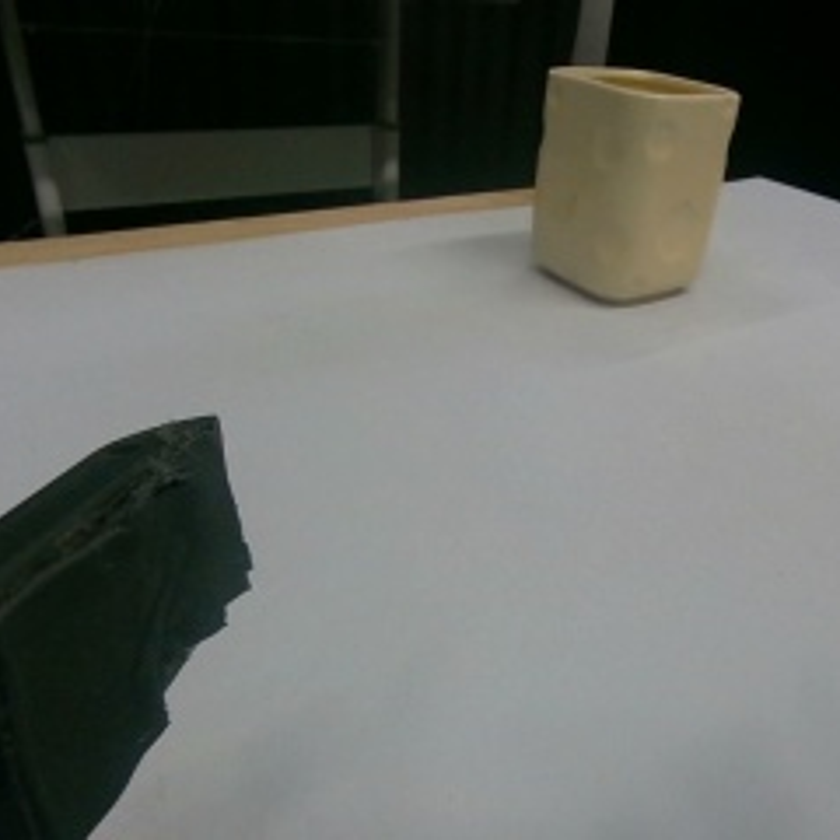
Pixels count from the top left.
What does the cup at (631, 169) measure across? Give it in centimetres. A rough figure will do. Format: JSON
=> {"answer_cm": 10}
